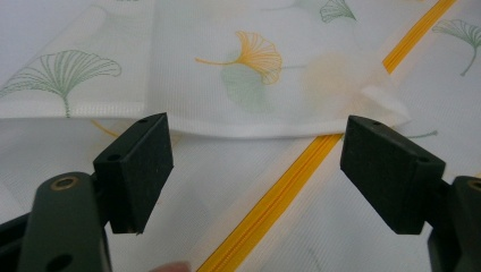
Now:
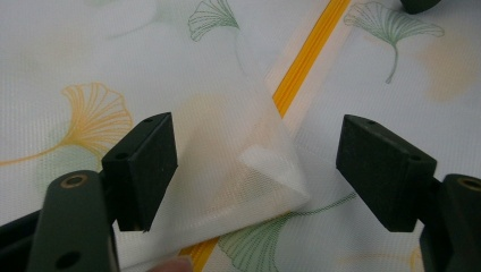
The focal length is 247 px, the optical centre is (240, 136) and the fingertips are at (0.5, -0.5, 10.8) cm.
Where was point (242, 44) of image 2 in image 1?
[357, 30]
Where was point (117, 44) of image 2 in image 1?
[269, 14]
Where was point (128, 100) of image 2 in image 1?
[278, 48]
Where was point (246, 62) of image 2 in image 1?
[362, 41]
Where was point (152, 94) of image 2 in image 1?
[295, 47]
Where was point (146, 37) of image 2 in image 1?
[290, 14]
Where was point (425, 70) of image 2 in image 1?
out of view
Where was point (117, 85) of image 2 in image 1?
[270, 38]
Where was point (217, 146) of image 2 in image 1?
[343, 83]
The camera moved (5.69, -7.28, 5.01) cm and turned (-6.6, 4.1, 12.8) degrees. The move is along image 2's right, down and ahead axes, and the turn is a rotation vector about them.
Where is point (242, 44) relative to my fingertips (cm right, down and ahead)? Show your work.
In image 1: (357, 30)
Lens distortion: small
Corrected for the turn = (357, 30) rotated by (6.6, -4.1, -12.8) degrees = (313, -25)
Shift in x = 313 − 242 = 71 px
Pixels from centre = 313 − 240 = 73 px
Depth = (focal length × move right − pixels from centre × move ahead) / shift = (247 × 5.69 − 73 × 5.01) / 71 = (1405.43 − 365.73) / 71 = 1039.7 / 71 = 14.6 cm
Right of the camera = (x − centre x) × depth / focal length = (242 − 240) × 14.6 / 247 = 0.1 cm
Down from the camera = (y − centre y) × depth / focal length = (44 − 136) × 14.6 / 247 = -5.4 cm
Offset = (right, down, depth) − fingertips = (0.1, -5.4, 14.6) − (0.5, -0.5, 10.8) = (-0.4, -4.9, 3.8) cm
Between the fingers? no
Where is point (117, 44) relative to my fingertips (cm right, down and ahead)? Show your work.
In image 1: (269, 14)
Lens distortion: small
Corrected for the turn = (269, 14) rotated by (6.6, -4.1, -12.8) degrees = (220, -25)
Shift in x = 220 − 117 = 103 px
Pixels from centre = 220 − 240 = -20 px
Depth = (focal length × move right − pixels from centre × move ahead) / shift = (247 × 5.69 − (-20) × 5.01) / 103 = (1405.43 − (-100.2)) / 103 = 1505.63 / 103 = 14.6 cm
Right of the camera = (x − centre x) × depth / focal length = (117 − 240) × 14.6 / 247 = -7.3 cm
Down from the camera = (y − centre y) × depth / focal length = (44 − 136) × 14.6 / 247 = -5.4 cm
Offset = (right, down, depth) − fingertips = (-7.3, -5.4, 14.6) − (0.5, -0.5, 10.8) = (-7.8, -4.9, 3.8) cm
Between the fingers? no
